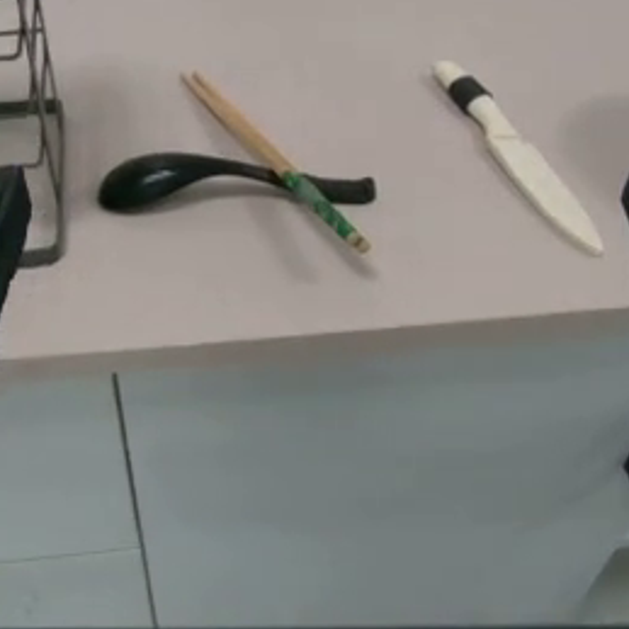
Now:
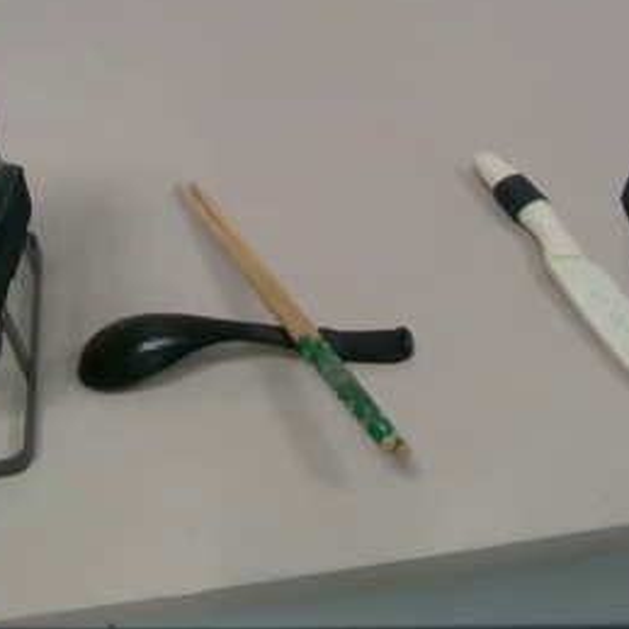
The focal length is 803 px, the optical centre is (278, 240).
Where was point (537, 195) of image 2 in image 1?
[483, 91]
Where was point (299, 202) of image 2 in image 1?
[285, 92]
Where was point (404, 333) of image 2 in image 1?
[369, 182]
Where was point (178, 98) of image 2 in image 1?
[181, 13]
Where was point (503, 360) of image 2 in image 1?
[449, 206]
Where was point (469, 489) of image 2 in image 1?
[416, 287]
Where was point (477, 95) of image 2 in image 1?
[439, 24]
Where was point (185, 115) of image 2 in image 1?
[187, 26]
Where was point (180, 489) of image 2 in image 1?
[183, 279]
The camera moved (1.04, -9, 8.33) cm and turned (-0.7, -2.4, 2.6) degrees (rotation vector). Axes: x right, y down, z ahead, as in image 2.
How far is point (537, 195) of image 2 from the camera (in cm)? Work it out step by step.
Match in image 1: (483, 91)
Lens distortion: small
Corrected for the turn = (483, 91) rotated by (0.7, 2.4, -2.6) degrees = (512, 69)
Shift in y = 69 - 195 = -126 px
Pixels from centre = 69 - 240 = -171 px
Depth = (focal length × move down - pixels from centre × move ahead) / shift = (803 × (-9) - (-171) × 8.33) / (-126) = (-7227 - (-1424.43)) / (-126) = -5802.57 / (-126) = 46.1 cm
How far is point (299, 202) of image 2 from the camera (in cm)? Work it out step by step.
Match in image 1: (285, 92)
Lens distortion: small
Corrected for the turn = (285, 92) rotated by (0.7, 2.4, -2.6) degrees = (312, 81)
Shift in y = 81 - 202 = -121 px
Pixels from centre = 81 - 240 = -159 px
Depth = (focal length × move down - pixels from centre × move ahead) / shift = (803 × (-9) - (-159) × 8.33) / (-121) = (-7227 - (-1324.47)) / (-121) = -5902.53 / (-121) = 48.8 cm
